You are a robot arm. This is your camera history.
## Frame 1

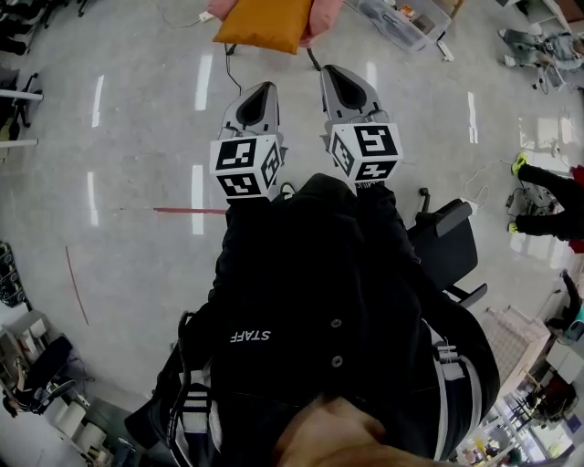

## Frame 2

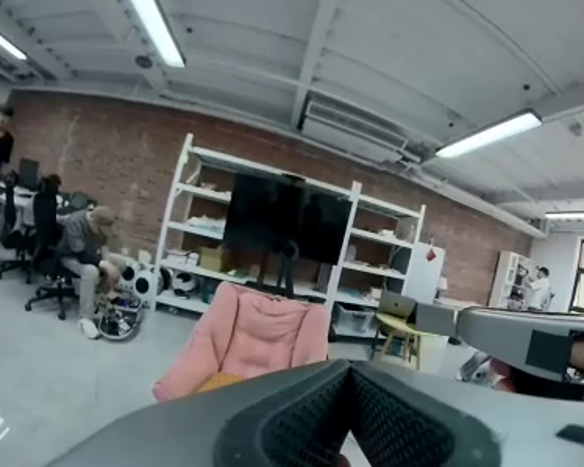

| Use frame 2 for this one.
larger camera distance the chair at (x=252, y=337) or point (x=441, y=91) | point (x=441, y=91) |
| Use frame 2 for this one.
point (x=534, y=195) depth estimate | 8.2 feet |
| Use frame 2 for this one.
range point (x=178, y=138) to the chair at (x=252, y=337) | 9.5 feet |
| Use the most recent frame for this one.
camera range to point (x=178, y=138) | 9.9 feet |
